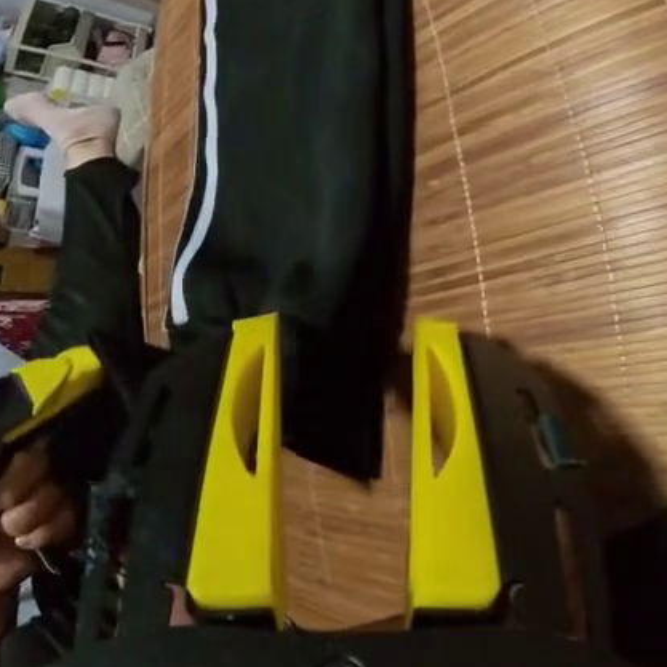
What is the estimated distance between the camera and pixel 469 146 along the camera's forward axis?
8.28 inches

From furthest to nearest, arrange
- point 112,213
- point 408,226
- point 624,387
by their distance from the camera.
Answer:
1. point 112,213
2. point 408,226
3. point 624,387

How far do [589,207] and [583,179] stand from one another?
0.013m

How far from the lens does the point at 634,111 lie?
0.149 meters

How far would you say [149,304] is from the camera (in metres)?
0.499

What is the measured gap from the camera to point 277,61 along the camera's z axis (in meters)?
0.301

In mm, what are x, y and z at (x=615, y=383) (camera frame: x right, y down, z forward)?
(117, 20, 163)

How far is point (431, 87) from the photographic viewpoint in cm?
22.5

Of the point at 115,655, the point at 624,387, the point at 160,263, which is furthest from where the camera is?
the point at 160,263

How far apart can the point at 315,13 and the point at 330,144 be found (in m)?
0.114

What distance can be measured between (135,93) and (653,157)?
0.893 meters

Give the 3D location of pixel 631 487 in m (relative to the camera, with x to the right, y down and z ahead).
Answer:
(0.125, 0.065, 0.157)

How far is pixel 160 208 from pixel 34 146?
7.805 feet

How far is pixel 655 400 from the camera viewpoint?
15.0 centimetres

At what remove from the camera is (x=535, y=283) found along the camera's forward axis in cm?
18.8

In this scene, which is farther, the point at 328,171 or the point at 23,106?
the point at 23,106

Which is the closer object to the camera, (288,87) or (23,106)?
(288,87)

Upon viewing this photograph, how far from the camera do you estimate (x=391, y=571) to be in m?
0.258

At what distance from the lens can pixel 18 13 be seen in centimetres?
176.6

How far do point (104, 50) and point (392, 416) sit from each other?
108.71 inches

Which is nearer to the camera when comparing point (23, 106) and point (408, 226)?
point (408, 226)

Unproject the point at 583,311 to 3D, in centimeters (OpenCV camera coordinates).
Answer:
(10.6, -1.0, 17.3)

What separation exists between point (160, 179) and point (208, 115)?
0.491 feet
